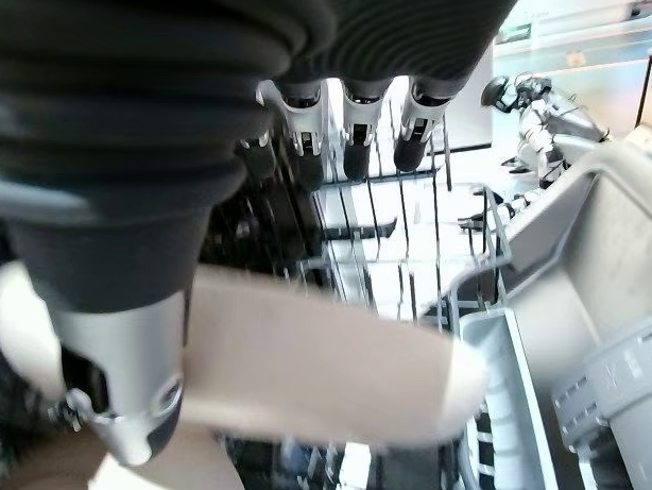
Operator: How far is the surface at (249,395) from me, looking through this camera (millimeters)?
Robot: 107
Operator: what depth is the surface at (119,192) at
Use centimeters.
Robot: 4.8
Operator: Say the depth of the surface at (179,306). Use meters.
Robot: 0.069
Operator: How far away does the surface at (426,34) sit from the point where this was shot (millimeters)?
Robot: 71
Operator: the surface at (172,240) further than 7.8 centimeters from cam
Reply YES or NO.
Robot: NO
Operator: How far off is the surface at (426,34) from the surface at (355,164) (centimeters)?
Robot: 11.2
